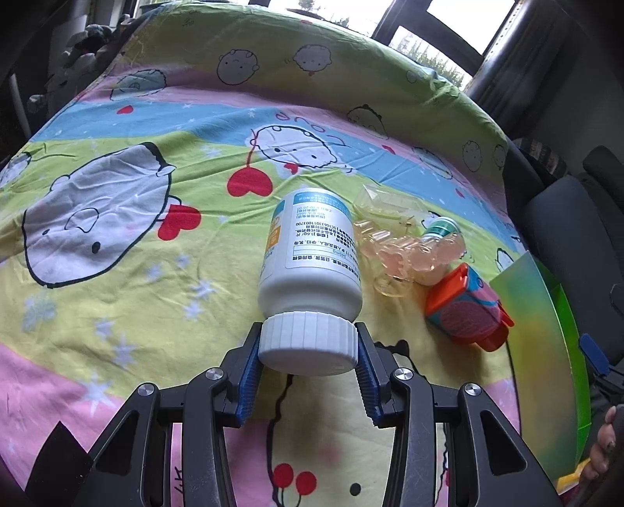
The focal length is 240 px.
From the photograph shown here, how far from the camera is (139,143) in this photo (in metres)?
0.170

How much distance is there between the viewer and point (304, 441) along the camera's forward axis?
10.2cm

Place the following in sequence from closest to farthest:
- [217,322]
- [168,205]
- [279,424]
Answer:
[279,424] < [217,322] < [168,205]

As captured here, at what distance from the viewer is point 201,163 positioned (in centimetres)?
19.4

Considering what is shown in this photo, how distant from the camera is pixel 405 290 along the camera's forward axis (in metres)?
0.189

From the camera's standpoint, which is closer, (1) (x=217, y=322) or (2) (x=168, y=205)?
(1) (x=217, y=322)

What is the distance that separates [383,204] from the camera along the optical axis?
206 millimetres

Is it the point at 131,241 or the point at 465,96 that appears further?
the point at 465,96

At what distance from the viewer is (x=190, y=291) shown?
13.2cm

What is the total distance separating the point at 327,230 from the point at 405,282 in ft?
0.365

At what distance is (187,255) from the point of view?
144 mm

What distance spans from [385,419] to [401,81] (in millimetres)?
578

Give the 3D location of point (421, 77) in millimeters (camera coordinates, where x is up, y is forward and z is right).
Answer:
(438, 383, 258)

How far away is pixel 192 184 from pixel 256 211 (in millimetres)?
62

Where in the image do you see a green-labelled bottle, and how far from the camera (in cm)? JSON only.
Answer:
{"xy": [441, 227], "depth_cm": 20.6}

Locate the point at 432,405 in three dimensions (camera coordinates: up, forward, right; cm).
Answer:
(-4.4, 6.0, 3.9)

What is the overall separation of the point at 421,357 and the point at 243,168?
0.222m

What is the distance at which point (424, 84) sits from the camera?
0.390 metres

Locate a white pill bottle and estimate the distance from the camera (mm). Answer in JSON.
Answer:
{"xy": [312, 257], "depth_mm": 102}
